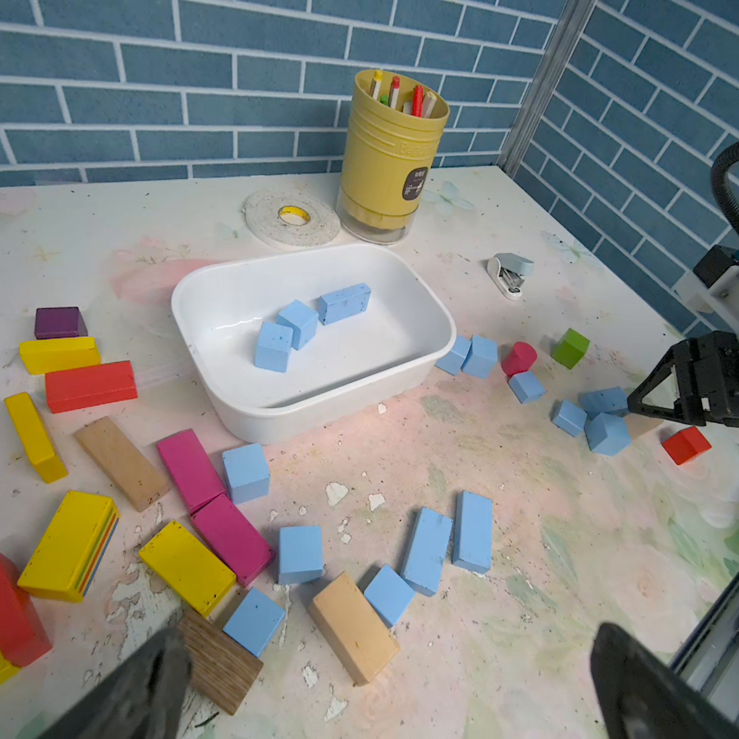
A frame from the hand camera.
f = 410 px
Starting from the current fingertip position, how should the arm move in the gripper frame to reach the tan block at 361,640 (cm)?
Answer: left 1.6 cm, down 16.3 cm and forward 10.9 cm
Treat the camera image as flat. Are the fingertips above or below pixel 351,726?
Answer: above
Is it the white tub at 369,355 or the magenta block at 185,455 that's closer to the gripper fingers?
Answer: the magenta block
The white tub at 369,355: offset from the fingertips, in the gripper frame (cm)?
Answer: left 1.8 cm, down 7.7 cm and forward 35.1 cm
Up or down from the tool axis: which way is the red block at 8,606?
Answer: down
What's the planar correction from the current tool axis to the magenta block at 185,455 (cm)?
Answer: left 15.5 cm and down 9.5 cm
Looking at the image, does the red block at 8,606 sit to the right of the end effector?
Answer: no
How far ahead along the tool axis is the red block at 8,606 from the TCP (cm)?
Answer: 9.4 cm
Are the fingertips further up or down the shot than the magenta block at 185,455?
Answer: down
